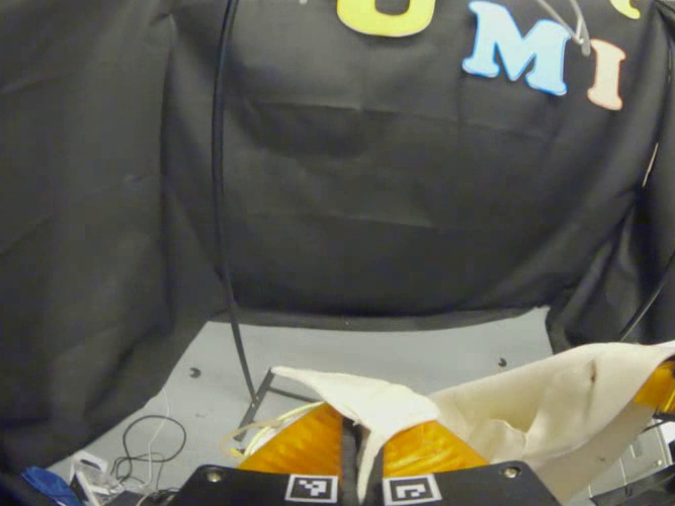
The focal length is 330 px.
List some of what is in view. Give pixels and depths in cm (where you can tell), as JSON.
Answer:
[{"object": "pale floor", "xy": [422, 347], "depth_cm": 126.8}, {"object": "cream-coloured garment", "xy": [522, 404]}]

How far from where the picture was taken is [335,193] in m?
0.996

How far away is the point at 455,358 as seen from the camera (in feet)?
4.017

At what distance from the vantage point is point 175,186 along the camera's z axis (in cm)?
99.8

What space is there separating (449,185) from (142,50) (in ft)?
3.566

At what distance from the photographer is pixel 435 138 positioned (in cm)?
87.3

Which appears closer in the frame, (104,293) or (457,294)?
(104,293)

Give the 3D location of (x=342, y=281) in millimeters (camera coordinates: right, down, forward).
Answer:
(18, 127, 1238)

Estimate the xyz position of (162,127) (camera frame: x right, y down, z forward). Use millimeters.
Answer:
(-574, -447, 859)

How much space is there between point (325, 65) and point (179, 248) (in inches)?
33.06

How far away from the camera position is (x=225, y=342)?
1.236 m

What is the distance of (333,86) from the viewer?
0.787 m

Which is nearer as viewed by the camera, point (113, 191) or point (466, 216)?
point (113, 191)

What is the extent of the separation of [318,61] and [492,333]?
4.681 feet

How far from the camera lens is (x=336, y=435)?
0.104 meters

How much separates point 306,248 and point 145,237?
1.811 feet

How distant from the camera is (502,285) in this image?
1.265 metres
